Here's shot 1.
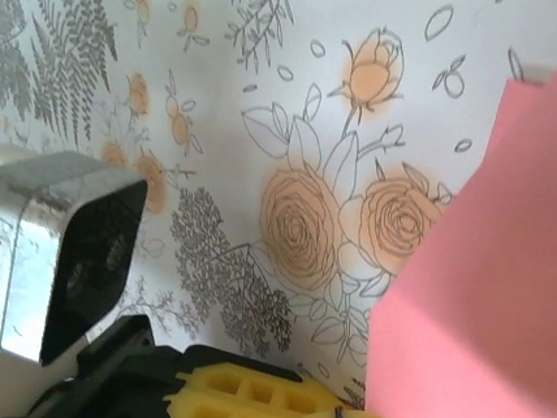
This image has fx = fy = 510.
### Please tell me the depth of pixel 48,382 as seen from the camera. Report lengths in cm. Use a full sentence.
Pixel 48,382 appears at a camera distance of 15.4 cm.

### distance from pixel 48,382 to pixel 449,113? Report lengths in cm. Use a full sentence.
The real-world distance between pixel 48,382 and pixel 449,113 is approximately 13.5 cm.

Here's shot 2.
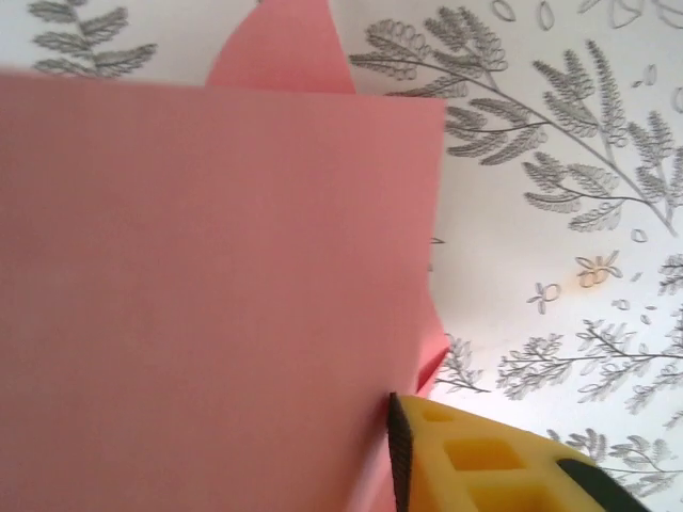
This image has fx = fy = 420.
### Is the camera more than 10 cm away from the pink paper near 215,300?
no

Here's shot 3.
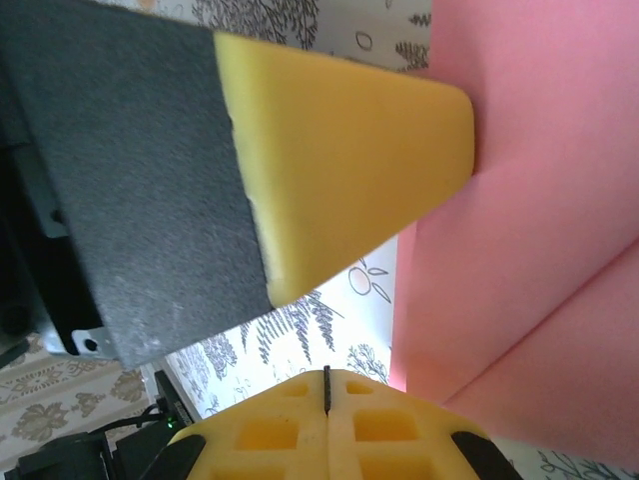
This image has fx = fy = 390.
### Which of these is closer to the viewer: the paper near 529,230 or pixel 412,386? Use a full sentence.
Between the paper near 529,230 and pixel 412,386, the one that comes first in depth is the paper near 529,230.

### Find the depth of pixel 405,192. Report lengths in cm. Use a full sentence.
The depth of pixel 405,192 is 5.9 cm.

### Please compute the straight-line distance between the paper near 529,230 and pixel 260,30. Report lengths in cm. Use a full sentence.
From the paper near 529,230 to pixel 260,30 it is 9.5 cm.

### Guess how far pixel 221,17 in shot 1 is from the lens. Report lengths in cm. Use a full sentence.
Pixel 221,17 in shot 1 has a depth from the camera of 17.7 cm.

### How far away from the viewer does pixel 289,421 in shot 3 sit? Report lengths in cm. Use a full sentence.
The distance between the lens and pixel 289,421 in shot 3 is 7.0 cm.

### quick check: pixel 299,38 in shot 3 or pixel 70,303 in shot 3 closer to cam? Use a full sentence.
Of pixel 299,38 in shot 3 and pixel 70,303 in shot 3, the lower depth value goes to pixel 70,303 in shot 3.

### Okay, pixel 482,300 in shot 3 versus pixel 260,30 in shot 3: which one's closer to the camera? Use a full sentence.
Looking at pixel 482,300 in shot 3 and pixel 260,30 in shot 3, what sits nearer the lens is pixel 482,300 in shot 3.

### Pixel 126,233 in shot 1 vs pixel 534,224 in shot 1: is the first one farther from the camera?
yes

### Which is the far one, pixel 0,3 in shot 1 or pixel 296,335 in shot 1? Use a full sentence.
Depth comparison of pixel 0,3 in shot 1 and pixel 296,335 in shot 1: the farther is pixel 0,3 in shot 1.

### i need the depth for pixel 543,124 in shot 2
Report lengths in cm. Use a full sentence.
Along the camera's viewing axis, pixel 543,124 in shot 2 is 9.7 cm out.

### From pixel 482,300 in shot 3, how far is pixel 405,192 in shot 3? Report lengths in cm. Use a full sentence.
Pixel 482,300 in shot 3 and pixel 405,192 in shot 3 sit about 3.1 cm from each other.

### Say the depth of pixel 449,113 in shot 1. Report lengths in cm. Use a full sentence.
The camera is separated from pixel 449,113 in shot 1 by 11.2 cm.

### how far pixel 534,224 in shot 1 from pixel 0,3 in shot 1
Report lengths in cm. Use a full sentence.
The direct distance between pixel 534,224 in shot 1 and pixel 0,3 in shot 1 works out to 41.6 cm.

